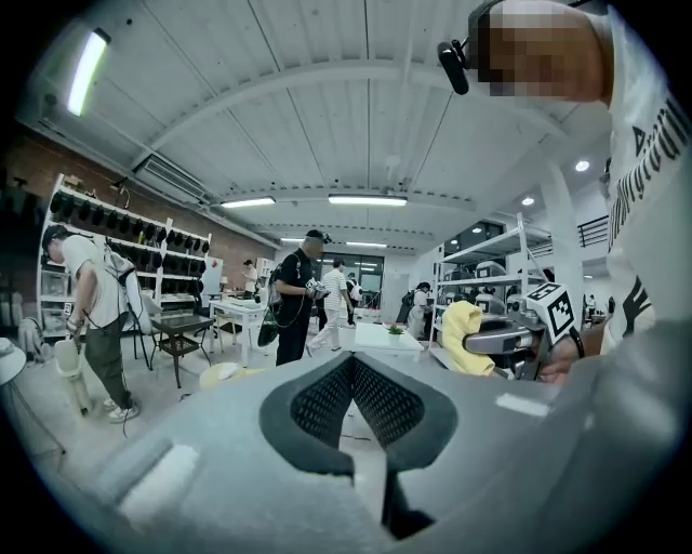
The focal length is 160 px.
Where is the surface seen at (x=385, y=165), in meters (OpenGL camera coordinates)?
(0.547, 1.571, -2.107)

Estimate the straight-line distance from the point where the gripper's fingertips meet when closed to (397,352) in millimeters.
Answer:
1444

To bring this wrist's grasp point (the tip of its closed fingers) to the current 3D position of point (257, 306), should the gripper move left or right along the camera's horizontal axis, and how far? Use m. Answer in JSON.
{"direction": "left", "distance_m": 1.377}

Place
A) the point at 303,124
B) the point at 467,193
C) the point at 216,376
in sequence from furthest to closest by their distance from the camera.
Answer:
the point at 467,193 → the point at 303,124 → the point at 216,376

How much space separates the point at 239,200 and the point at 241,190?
21.84 inches

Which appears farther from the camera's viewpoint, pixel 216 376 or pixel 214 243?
pixel 214 243

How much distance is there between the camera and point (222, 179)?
2.408 metres

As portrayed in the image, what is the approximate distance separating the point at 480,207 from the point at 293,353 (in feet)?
12.220

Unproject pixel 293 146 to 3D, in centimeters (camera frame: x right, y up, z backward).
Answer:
(-73.7, 170.2, -182.6)

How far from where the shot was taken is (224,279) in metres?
4.212

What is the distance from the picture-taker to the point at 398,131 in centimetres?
148.2

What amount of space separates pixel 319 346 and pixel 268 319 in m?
1.591

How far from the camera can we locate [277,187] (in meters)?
2.861

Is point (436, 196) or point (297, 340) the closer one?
point (297, 340)

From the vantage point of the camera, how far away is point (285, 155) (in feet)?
6.501

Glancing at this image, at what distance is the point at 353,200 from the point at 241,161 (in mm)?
1935

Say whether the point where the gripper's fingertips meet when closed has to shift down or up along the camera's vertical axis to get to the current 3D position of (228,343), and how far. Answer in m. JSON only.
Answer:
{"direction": "down", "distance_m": 1.228}

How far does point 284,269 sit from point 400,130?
1997 mm

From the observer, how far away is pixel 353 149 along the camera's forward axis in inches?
73.90

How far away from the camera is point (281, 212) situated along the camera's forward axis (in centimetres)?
416.6

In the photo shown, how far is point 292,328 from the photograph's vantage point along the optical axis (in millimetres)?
1461

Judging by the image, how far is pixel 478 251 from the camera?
6.545ft

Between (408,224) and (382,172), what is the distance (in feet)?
7.200

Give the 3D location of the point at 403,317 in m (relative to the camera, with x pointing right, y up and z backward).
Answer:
(0.869, -0.709, -2.418)

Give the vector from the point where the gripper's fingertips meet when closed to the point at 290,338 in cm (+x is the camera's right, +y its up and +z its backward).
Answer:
(-56.4, -58.3, -134.8)

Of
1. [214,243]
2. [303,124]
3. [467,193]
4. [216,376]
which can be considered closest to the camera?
[216,376]

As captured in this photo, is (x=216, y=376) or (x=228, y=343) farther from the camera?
(x=228, y=343)
